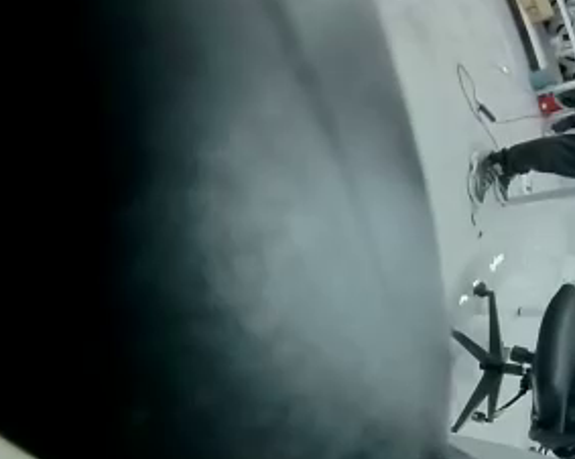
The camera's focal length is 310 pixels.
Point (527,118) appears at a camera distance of 222.5 cm.
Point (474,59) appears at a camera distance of 165.2 cm.
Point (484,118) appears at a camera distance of 157.2 cm.
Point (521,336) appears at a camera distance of 153.5 cm.
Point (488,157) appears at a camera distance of 150.7 cm.
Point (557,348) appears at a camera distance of 64.8 cm.
